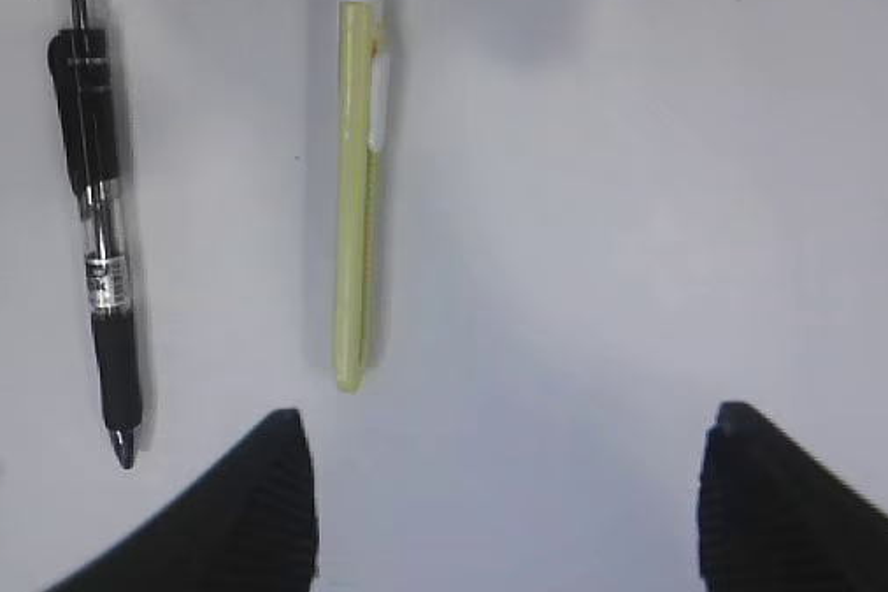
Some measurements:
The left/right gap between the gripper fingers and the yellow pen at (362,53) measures 34mm to the left.
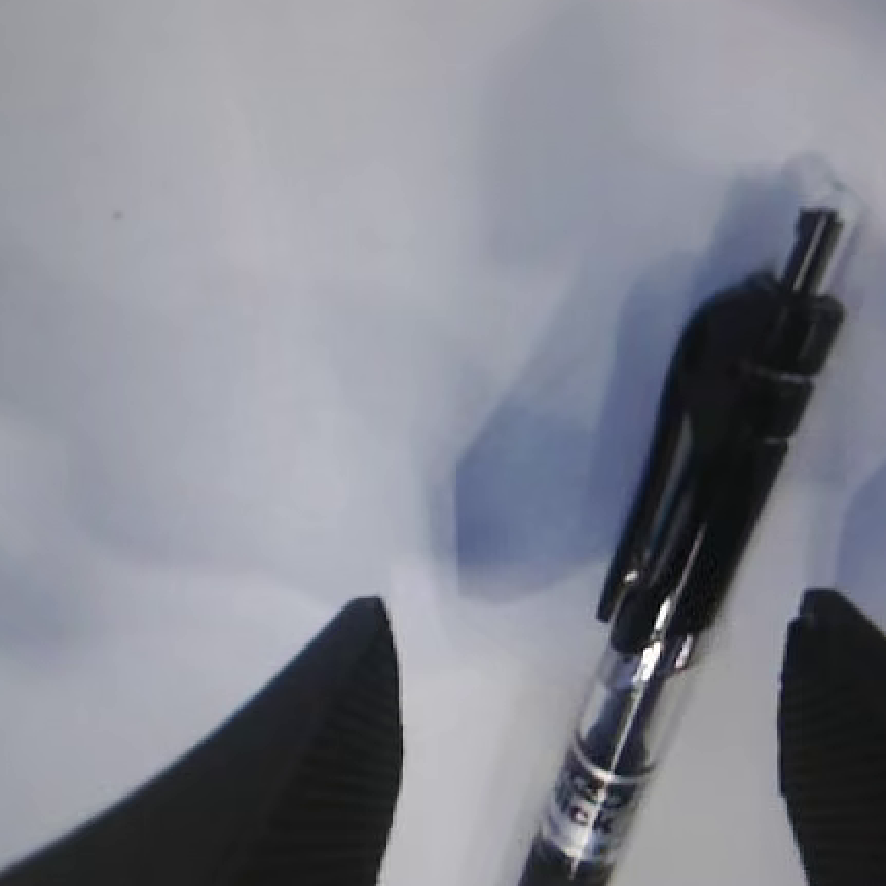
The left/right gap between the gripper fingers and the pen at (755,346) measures 19mm to the right.
